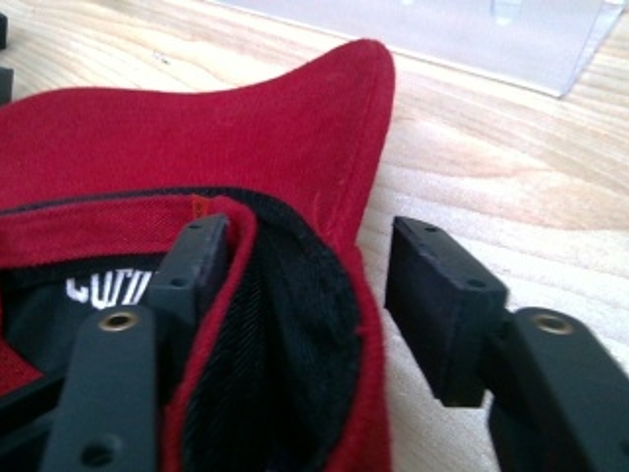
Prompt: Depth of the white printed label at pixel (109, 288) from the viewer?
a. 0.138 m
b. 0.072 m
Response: a. 0.138 m

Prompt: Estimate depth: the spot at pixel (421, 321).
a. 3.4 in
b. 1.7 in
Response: a. 3.4 in

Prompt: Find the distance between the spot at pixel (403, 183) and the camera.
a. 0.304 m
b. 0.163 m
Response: b. 0.163 m

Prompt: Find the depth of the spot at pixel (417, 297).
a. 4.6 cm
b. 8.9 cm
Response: b. 8.9 cm

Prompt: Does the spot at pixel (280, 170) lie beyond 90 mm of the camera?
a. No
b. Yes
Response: b. Yes

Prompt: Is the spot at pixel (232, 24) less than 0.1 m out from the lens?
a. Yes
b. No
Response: b. No

